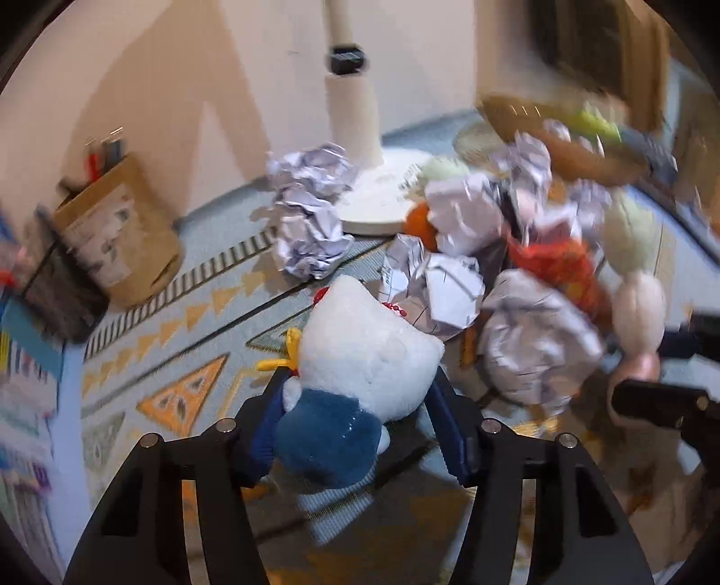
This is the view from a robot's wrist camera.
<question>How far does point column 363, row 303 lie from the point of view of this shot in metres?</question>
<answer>0.103</answer>
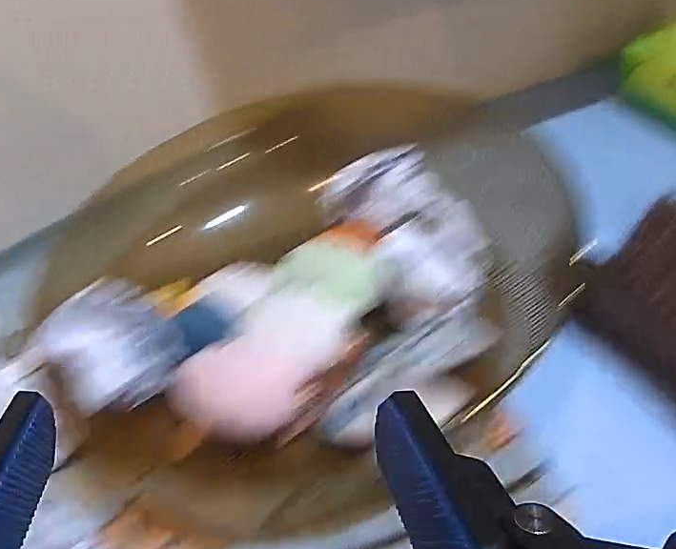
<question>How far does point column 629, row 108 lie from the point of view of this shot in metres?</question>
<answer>0.417</answer>
